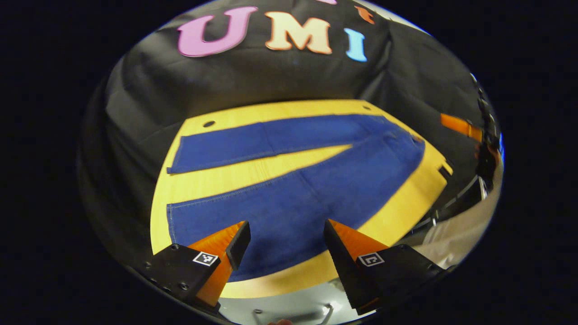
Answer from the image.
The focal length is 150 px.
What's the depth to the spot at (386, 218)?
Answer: 20.7 centimetres.
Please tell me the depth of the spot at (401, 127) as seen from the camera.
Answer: 53.4 centimetres.
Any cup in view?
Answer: Nope.
